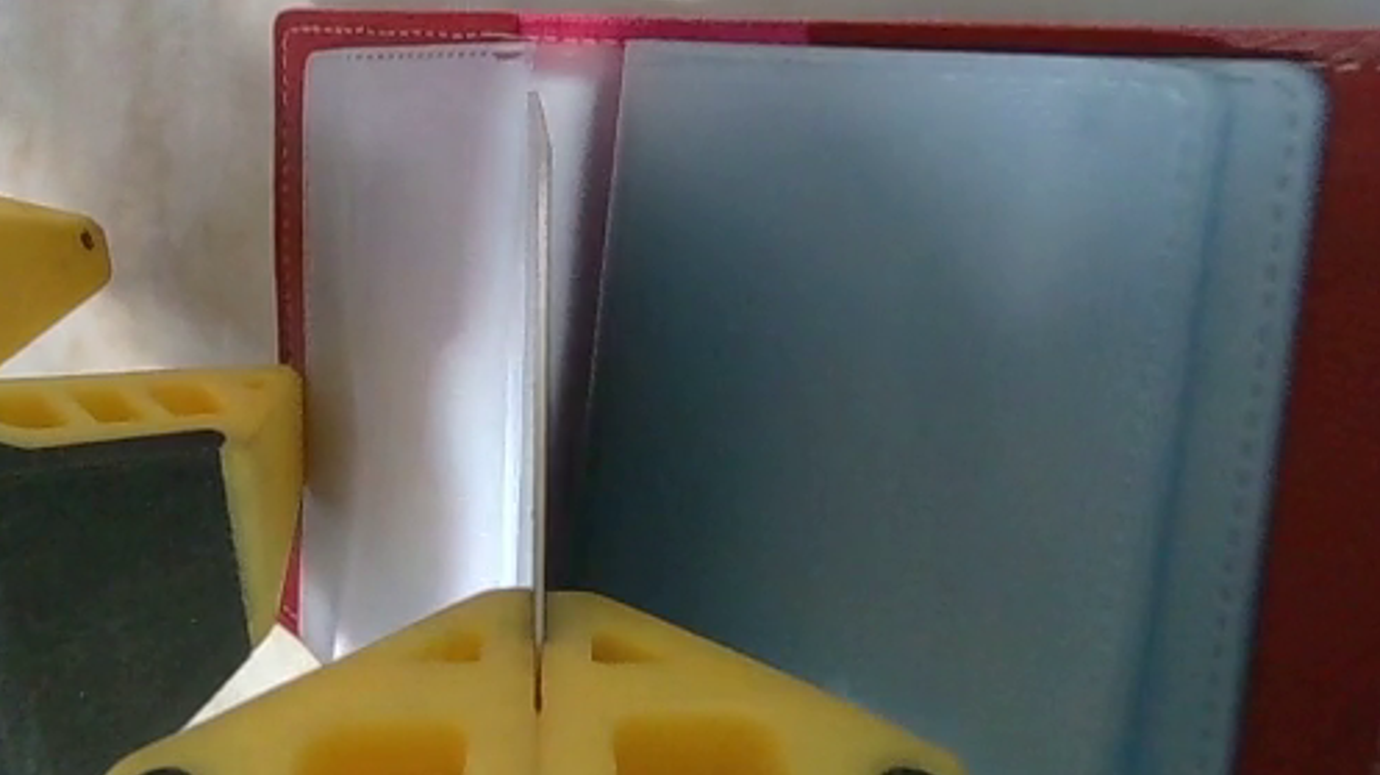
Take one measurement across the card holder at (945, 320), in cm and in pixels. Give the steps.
Real span ~ 6.3 cm
Opposite edges: (592, 408), (1268, 488)
Apparent span = sqrt((1268 - 592)**2 + (488 - 408)**2) = 681 px
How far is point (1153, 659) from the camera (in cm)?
8.1
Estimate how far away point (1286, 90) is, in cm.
7.4
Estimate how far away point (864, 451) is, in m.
0.095
